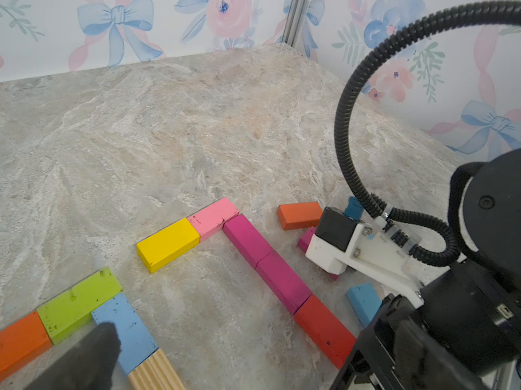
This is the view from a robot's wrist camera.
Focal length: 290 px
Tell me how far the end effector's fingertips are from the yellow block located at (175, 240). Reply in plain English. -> Looks like 0.231 m.
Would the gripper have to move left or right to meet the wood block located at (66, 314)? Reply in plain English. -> The wood block located at (66, 314)? left.
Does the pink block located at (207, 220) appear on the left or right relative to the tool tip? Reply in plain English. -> Left.
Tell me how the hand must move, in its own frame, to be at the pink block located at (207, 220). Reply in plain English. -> The fingertips will meet the pink block located at (207, 220) after a gripper-frame move of 0.058 m to the left, 0.115 m down and 0.212 m forward.
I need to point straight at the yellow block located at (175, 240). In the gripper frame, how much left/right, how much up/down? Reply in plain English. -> Move the gripper 0.087 m to the left and 0.115 m down.
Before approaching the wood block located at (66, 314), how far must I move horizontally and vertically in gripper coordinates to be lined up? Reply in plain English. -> To line the gripper up with the wood block located at (66, 314) in its own frame, it should move 0.158 m to the left and 0.121 m down.
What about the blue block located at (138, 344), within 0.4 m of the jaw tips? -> Yes.
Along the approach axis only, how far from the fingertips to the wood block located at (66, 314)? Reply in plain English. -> 0.101 m in the pointing direction.
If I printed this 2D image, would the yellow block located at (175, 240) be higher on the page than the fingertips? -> Yes.
